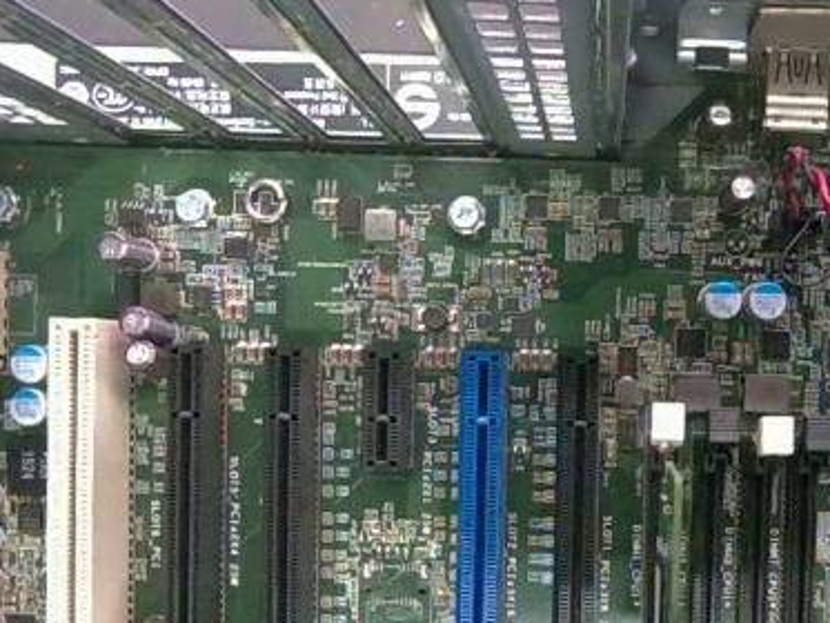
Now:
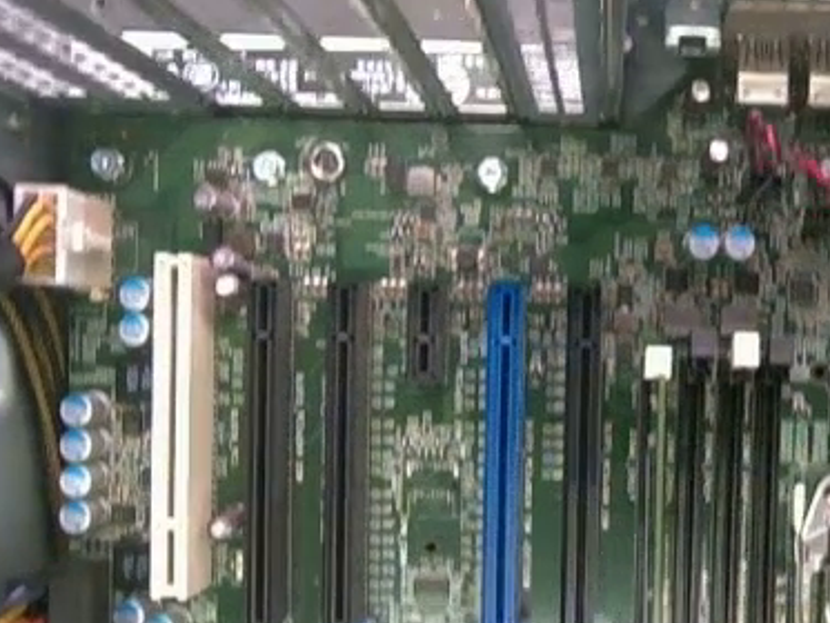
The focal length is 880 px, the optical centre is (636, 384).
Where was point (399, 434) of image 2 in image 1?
[355, 531]
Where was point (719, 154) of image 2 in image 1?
[743, 191]
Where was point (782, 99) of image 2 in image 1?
[820, 124]
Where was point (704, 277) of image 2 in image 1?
[723, 339]
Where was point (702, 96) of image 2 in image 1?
[721, 121]
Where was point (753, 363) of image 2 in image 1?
[785, 450]
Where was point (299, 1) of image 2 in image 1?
[193, 3]
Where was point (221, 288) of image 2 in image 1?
[133, 356]
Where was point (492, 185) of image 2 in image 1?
[467, 229]
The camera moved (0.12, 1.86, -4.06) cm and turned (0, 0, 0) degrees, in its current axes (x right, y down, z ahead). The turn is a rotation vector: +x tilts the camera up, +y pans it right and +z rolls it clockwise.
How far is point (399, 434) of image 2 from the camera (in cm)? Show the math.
Same point in image 1: (355, 531)
Lens distortion: small
Corrected for the turn = (355, 531) rotated by (0, 0, 0) degrees = (355, 531)
Disparity in y = 531 - 434 = 97 px
Pixels from centre = 531 - 384 = 147 px
Depth = (focal length * move down - pixels from centre * move ahead) / disparity = (880 * 1.86 - 147 * (-4.06)) / 97 = (1636.8 - (-596.82)) / 97 = 2233.62 / 97 = 23.0 cm
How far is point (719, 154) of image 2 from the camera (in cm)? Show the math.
Same point in image 1: (743, 191)
Lens distortion: small
Corrected for the turn = (743, 191) rotated by (0, 0, 0) degrees = (743, 191)
Disparity in y = 191 - 154 = 37 px
Pixels from centre = 191 - 384 = -193 px
Depth = (focal length * move down - pixels from centre * move ahead) / disparity = (880 * 1.86 - (-193) * (-4.06)) / 37 = (1636.8 - 783.58) / 37 = 853.22 / 37 = 23.1 cm
